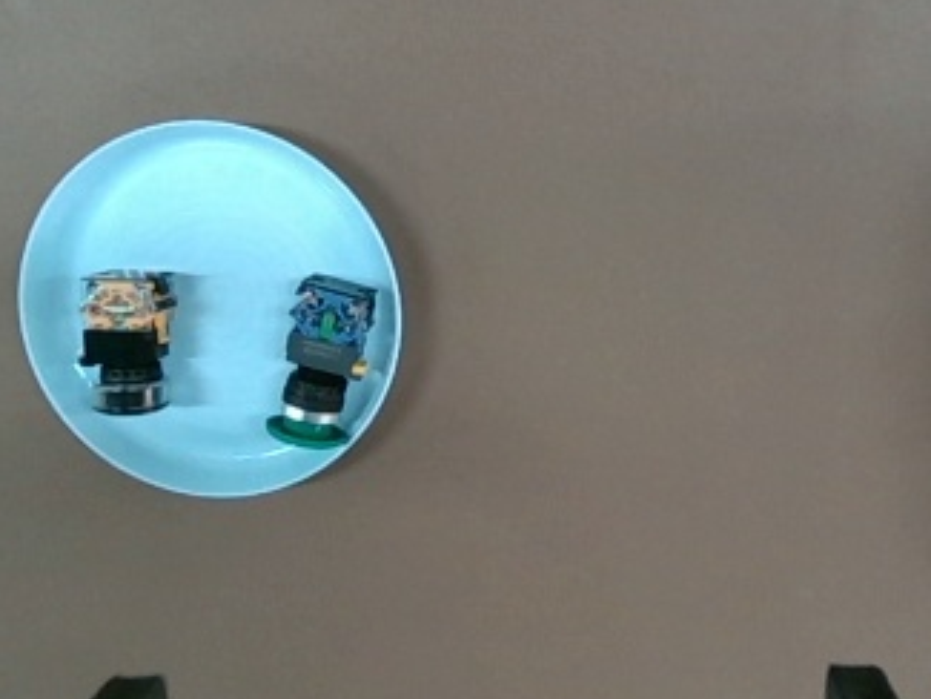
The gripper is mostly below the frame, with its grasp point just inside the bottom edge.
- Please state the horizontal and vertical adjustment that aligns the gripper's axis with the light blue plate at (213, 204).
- Left by 0.166 m, up by 0.064 m.
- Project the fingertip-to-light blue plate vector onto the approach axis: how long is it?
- 0.380 m.
